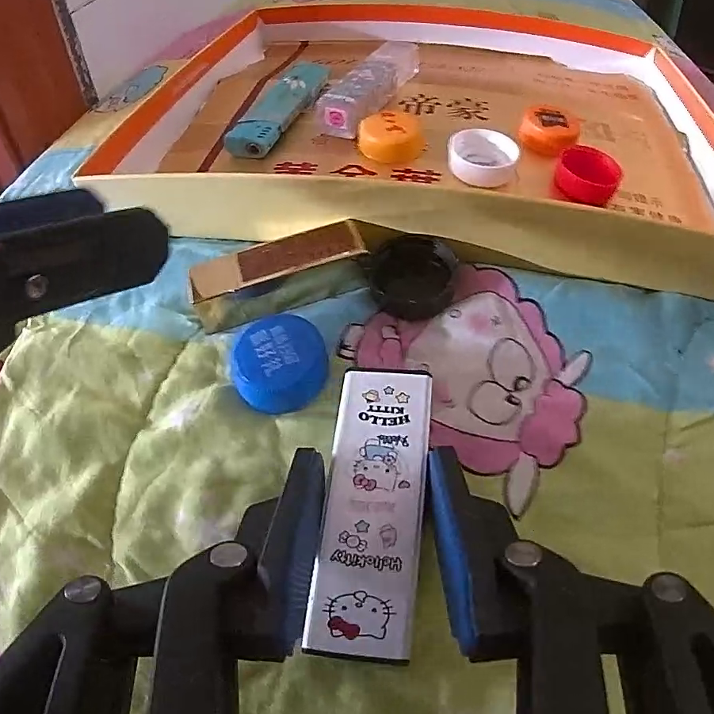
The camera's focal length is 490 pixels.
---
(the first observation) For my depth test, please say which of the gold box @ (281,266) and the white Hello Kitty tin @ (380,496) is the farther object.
Farther: the gold box

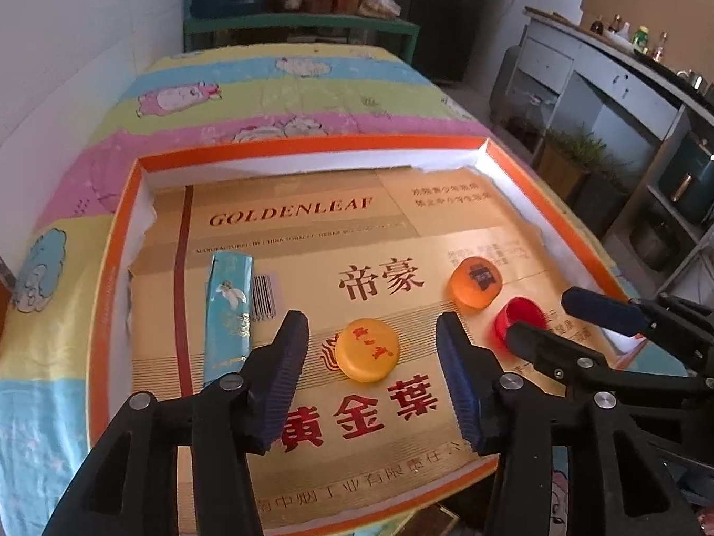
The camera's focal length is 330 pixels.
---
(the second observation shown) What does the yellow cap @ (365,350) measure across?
I'd put it at 2.9 cm.

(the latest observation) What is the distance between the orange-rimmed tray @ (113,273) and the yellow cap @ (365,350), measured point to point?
Estimated: 13.4 cm.

